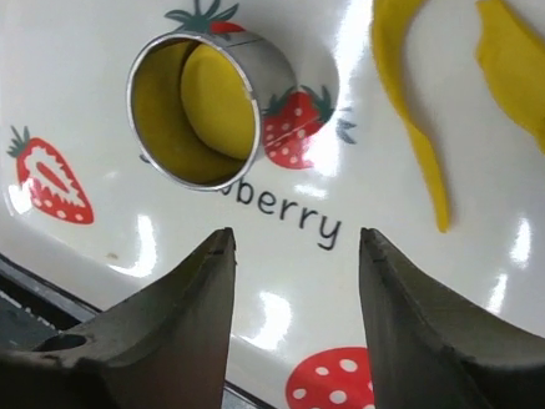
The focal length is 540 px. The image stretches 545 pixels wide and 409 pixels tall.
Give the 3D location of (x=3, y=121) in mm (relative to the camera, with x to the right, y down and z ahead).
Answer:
(-152, -47, 310)

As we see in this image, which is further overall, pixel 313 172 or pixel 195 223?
pixel 195 223

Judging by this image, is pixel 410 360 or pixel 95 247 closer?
pixel 410 360

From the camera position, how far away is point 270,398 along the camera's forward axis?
0.913ft

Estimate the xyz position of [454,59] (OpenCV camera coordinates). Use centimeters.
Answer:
(6.3, -5.0, 18.1)

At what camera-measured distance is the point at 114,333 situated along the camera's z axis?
80 mm

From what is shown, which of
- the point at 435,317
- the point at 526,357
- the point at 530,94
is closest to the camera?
the point at 526,357

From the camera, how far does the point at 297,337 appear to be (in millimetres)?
262

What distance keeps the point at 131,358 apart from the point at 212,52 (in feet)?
0.571

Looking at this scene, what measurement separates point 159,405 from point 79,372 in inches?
1.07

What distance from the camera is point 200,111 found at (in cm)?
23.5

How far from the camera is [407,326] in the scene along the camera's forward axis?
3.25 inches

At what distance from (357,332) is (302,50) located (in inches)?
4.95

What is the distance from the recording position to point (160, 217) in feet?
0.912

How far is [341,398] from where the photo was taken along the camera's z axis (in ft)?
0.852

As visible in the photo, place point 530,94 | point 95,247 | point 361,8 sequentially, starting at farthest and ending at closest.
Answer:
point 95,247, point 361,8, point 530,94

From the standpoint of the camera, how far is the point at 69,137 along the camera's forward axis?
0.289m

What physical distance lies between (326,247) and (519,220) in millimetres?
81

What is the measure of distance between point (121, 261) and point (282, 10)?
0.169m

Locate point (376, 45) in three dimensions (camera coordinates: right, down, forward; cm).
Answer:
(3.6, -5.6, 18.5)

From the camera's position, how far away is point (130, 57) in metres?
0.249

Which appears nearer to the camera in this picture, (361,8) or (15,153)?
(361,8)

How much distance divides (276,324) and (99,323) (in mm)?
186
